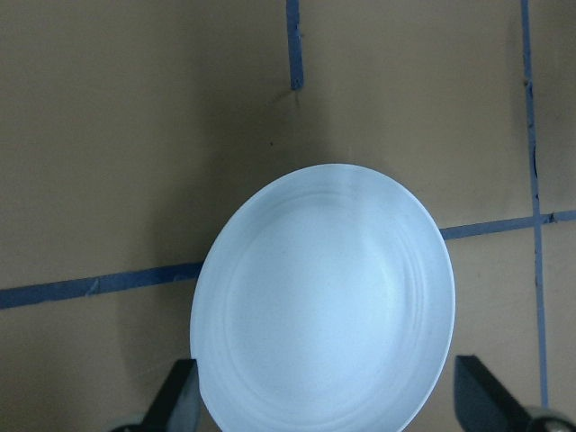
Between the surface at x=333, y=59 and the surface at x=94, y=55, what's the distance (centimeters)? Answer in JSON.
Answer:
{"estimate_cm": 15.6}
Is the surface at x=333, y=59 more than 70 centimetres from where the picture was taken? Answer in JSON.
Answer:
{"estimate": false}
What's the depth to the surface at x=412, y=208 (centimeters)? Answer in JSON.
Answer:
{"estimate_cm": 30.1}
